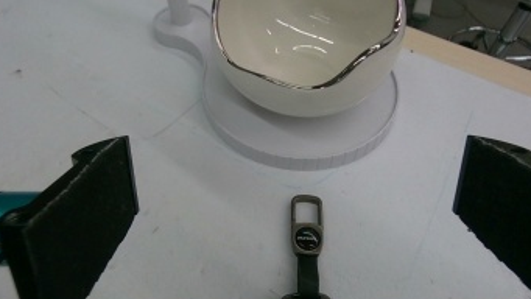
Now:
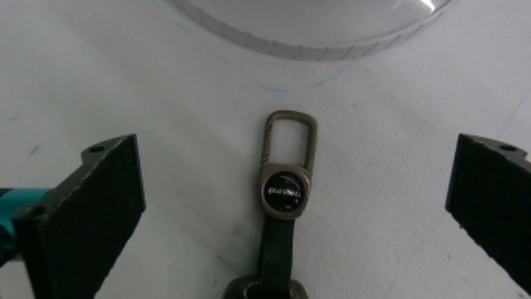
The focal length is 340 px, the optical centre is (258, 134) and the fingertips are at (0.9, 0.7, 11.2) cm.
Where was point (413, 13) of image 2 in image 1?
[361, 138]
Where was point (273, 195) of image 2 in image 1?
[301, 240]
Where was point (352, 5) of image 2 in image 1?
[327, 137]
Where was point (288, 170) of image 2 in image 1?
[309, 225]
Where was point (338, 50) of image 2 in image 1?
[325, 159]
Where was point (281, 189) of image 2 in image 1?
[305, 236]
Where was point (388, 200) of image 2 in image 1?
[378, 245]
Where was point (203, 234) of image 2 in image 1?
[258, 275]
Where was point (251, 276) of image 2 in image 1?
[293, 293]
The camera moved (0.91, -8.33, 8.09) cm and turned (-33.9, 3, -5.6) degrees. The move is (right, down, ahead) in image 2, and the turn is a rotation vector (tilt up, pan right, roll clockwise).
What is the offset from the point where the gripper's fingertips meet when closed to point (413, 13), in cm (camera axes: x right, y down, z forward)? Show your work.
Match in image 1: (361, 138)
Lens distortion: small
Corrected for the turn = (361, 138) rotated by (33.9, -3, 5.6) degrees = (368, -74)
Disparity in y = -74 - 13 = -87 px
Pixels from centre = -74 - 134 = -208 px
Depth = (focal length * move down - pixels from centre * move ahead) / disparity = (340 * (-8.33) - (-208) * 8.09) / (-87) = (-2832.2 - (-1682.72)) / (-87) = -1149.48 / (-87) = 13.2 cm
Right of the camera = (x - centre x) * depth / focal length = (413 - 258) * 13.2 / 340 = 6.0 cm
Down from the camera = (y - centre y) * depth / focal length = (13 - 134) * 13.2 / 340 = -4.7 cm
From the fingertips = (right, down, depth) - fingertips = (6.0, -4.7, 13.2) - (0.9, 0.7, 11.2) = (5.1, -5.4, 2.0) cm
Would the fingertips close on that exact spot? no
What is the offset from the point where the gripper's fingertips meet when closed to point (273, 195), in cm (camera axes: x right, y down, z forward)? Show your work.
Match in image 1: (301, 240)
Lens distortion: small
Corrected for the turn = (301, 240) rotated by (33.9, -3, 5.6) degrees = (282, 36)
Disparity in y = 36 - 195 = -159 px
Pixels from centre = 36 - 134 = -98 px
Depth = (focal length * move down - pixels from centre * move ahead) / disparity = (340 * (-8.33) - (-98) * 8.09) / (-159) = (-2832.2 - (-792.82)) / (-159) = -2039.38 / (-159) = 12.8 cm
Right of the camera = (x - centre x) * depth / focal length = (273 - 258) * 12.8 / 340 = 0.6 cm
Down from the camera = (y - centre y) * depth / focal length = (195 - 134) * 12.8 / 340 = 2.3 cm
From the fingertips = (right, down, depth) - fingertips = (0.6, 2.3, 12.8) - (0.9, 0.7, 11.2) = (-0.3, 1.6, 1.6) cm
Would the fingertips close on that exact spot? no
